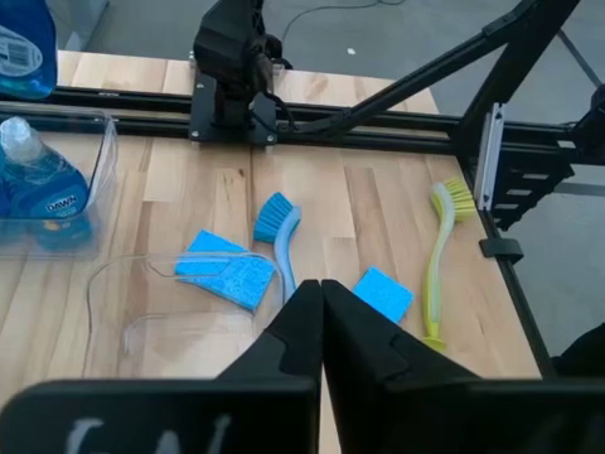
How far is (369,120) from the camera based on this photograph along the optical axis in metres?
0.66

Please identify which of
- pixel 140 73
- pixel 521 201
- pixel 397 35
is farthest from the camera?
pixel 397 35

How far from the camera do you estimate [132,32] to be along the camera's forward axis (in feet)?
6.89

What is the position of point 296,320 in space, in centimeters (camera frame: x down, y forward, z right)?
(1.8, 7.9, -0.1)

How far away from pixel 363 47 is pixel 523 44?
6.772ft

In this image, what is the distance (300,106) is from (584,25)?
337.2 centimetres

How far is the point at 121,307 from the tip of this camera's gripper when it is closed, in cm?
38.7

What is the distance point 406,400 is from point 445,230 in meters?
0.54

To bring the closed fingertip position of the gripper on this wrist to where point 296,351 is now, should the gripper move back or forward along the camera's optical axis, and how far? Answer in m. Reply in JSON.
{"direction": "back", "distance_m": 0.043}

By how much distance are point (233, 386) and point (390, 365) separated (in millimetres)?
35

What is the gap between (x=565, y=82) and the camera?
253.1 cm

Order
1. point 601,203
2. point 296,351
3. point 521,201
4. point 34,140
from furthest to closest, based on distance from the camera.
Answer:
point 601,203 → point 521,201 → point 34,140 → point 296,351

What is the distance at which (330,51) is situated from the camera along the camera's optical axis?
91.71 inches

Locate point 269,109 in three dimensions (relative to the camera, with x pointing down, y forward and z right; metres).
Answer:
(-0.177, 0.612, -0.051)

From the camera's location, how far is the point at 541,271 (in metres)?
1.65

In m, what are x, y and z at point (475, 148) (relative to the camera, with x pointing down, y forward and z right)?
(-0.122, 0.640, 0.267)

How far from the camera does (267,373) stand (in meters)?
0.06

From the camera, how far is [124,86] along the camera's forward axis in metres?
0.63

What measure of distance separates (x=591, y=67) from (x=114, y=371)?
10.805ft

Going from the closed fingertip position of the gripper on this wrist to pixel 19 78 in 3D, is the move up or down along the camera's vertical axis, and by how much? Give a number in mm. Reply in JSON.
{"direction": "up", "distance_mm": 145}

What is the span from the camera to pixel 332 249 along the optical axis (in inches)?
20.69

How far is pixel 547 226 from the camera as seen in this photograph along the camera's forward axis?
1803 millimetres

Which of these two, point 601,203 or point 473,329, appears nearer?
point 473,329

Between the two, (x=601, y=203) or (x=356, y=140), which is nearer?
(x=356, y=140)

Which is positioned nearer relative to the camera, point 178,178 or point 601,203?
point 178,178

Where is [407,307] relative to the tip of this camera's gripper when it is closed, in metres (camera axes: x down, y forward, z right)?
(0.076, 0.382, 0.120)

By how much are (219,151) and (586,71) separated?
2.96 metres
